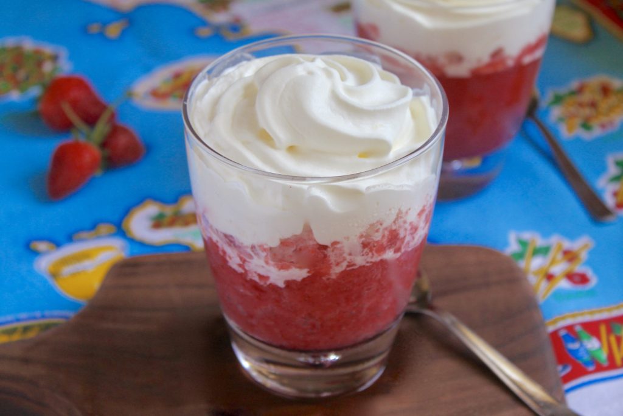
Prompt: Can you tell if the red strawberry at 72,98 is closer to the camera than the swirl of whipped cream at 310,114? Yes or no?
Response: no

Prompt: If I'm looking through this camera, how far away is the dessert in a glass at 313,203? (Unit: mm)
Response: about 283 mm

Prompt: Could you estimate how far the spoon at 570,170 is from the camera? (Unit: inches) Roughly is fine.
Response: about 19 in

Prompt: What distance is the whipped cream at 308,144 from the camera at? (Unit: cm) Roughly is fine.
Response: about 30 cm

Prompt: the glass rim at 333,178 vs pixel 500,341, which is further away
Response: pixel 500,341

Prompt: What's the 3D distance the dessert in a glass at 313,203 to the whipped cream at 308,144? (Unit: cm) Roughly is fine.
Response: about 2 cm

